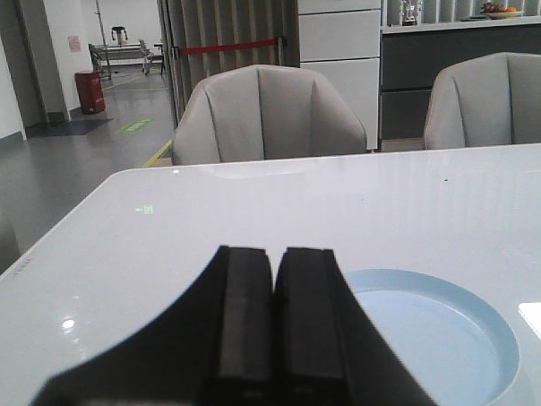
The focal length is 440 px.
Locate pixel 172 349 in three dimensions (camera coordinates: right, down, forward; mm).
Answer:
(-16, 24, 73)

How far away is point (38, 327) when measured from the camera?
44.3cm

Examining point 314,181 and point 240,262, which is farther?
point 314,181

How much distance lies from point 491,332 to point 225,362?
1.249 feet

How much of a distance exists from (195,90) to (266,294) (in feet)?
3.65

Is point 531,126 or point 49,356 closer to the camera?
point 49,356

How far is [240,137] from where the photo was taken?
3.774ft

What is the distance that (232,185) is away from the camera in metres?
0.79

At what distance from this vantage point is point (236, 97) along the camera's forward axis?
114.0cm

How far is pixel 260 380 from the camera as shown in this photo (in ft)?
0.24

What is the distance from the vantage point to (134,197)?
75.9 centimetres

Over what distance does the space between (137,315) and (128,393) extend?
410 millimetres

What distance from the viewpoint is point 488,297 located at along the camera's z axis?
43.5 centimetres

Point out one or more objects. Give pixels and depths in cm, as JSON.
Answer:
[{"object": "plate", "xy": [438, 330], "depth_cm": 39.6}]

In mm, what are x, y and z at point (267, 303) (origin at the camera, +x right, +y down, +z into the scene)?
(-1, 21, 93)

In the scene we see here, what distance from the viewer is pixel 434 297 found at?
0.44m

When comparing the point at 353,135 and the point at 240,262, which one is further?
the point at 353,135
